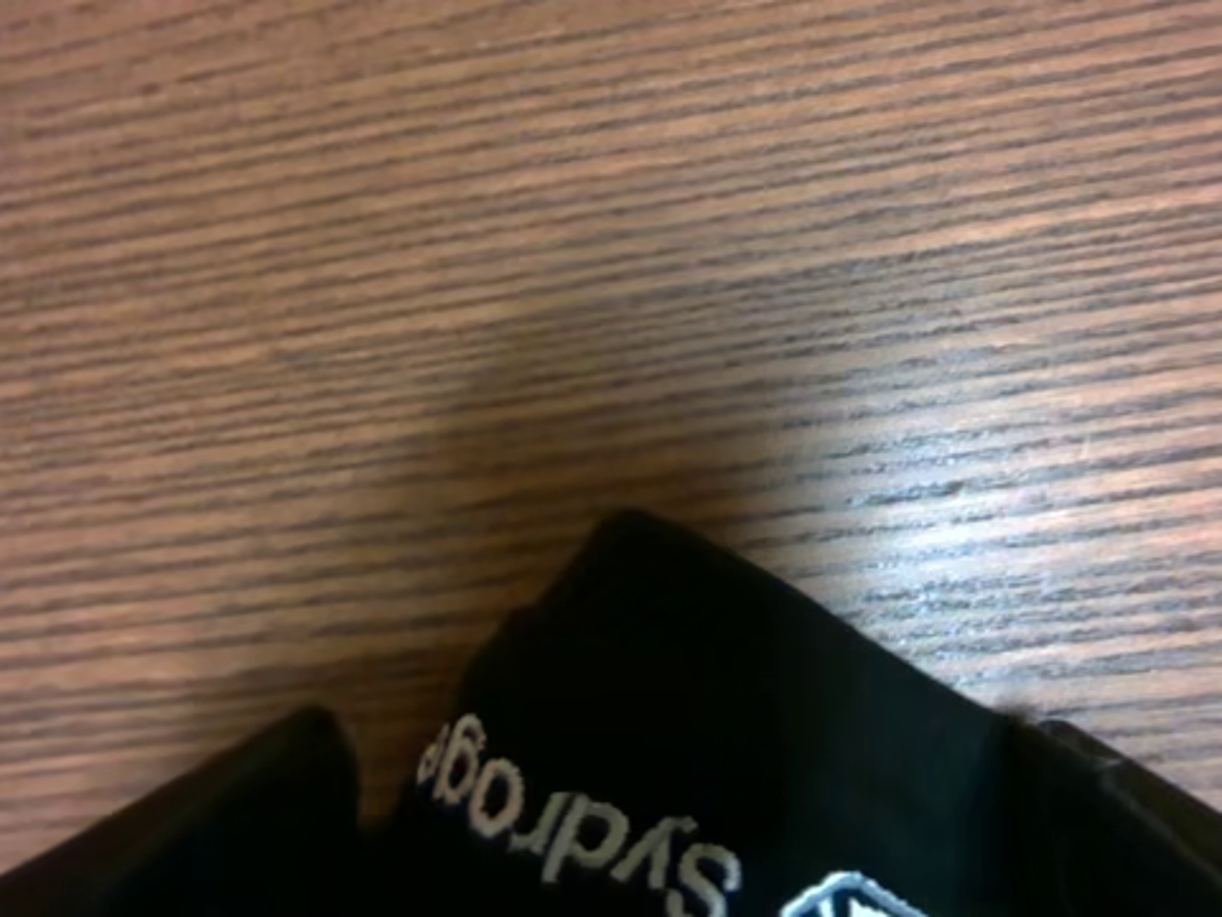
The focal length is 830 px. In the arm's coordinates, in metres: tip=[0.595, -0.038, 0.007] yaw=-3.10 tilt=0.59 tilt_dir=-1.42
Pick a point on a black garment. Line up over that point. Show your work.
Black garment: at (696, 762)
Where the gripper would land: (676, 753)
Error right in the picture ≈ 0.003 m
Error up in the picture ≈ 0.002 m
Picture right, in the arm's axes = (cos(yaw), sin(yaw)) = (cos(-3.10), sin(-3.10)) = (-0.999, -0.042)
Picture up, in the arm's axes = (-sin(yaw), cos(yaw)) = (0.042, -0.999)
Move = error right × picture right + error up × picture up = 0.003 × (-0.999, -0.042) + 0.002 × (0.042, -0.999) = (-0.003, -0.002) m
New position = tip + move = (0.595, -0.038) + (-0.003, -0.002) = (0.592, -0.040) m
Length of the move = √((-0.003)² + (-0.002)²) = 0.004 m
Lined up before moving (within 0.02 m)? 0.004 < 0.02, so yes
